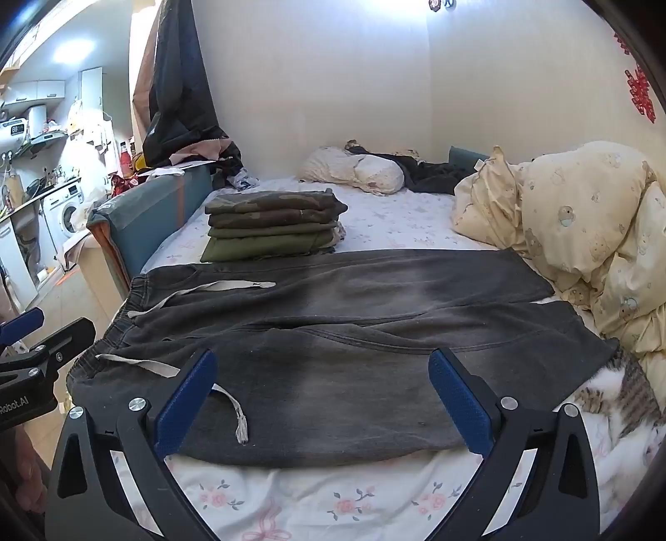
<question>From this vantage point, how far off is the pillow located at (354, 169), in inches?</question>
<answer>46</answer>
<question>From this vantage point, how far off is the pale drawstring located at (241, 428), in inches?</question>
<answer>10</answer>
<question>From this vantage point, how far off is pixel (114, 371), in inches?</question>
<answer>11</answer>
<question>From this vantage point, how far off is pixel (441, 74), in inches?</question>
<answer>46</answer>
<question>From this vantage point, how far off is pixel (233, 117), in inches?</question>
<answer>50</answer>
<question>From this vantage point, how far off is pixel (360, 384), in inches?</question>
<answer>12</answer>
